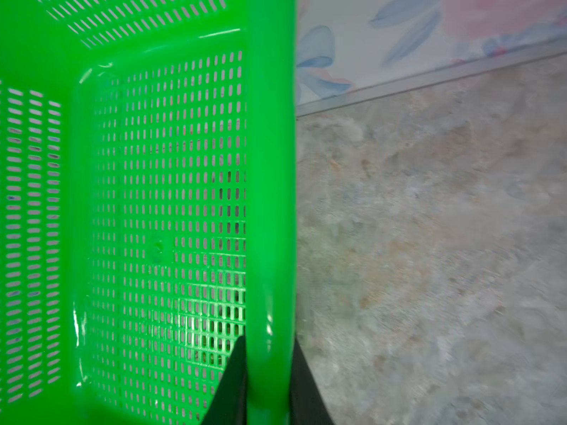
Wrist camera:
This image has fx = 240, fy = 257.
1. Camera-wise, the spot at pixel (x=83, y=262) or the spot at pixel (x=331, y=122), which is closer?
the spot at pixel (x=83, y=262)
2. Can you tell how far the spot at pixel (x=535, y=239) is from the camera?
27.5 cm
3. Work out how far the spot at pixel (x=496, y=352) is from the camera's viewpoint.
25.2 cm
